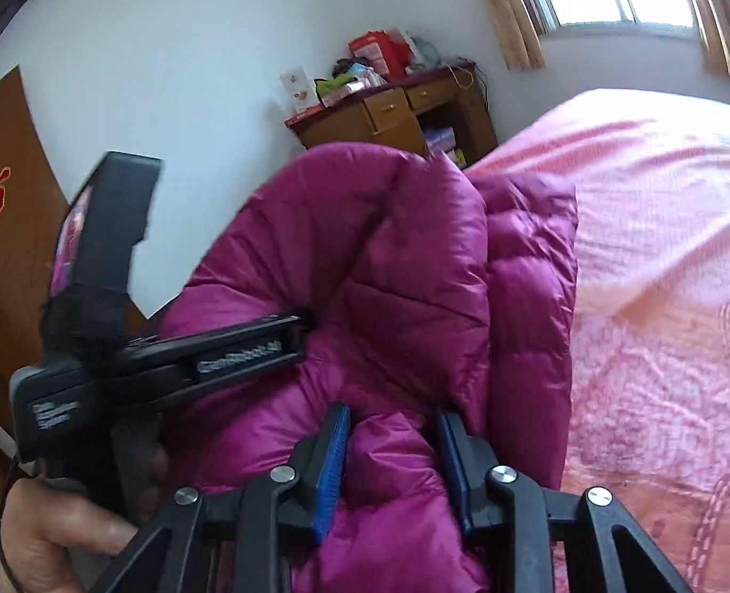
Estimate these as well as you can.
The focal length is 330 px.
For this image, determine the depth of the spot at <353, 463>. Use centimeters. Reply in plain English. From the lens, the spot at <353, 463> is about 9.3 cm away.
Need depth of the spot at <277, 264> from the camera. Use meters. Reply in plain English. The spot at <277, 264> lies at roughly 0.175 m from the camera.
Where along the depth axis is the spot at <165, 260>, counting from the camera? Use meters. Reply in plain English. The camera sees the spot at <165, 260> at a depth of 1.391 m.
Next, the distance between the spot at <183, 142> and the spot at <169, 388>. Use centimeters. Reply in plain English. The segment joining the spot at <183, 142> and the spot at <169, 388> has a length of 169.1 cm.
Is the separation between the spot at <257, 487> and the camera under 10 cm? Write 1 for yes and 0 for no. 1
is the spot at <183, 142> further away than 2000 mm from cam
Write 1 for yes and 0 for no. 0
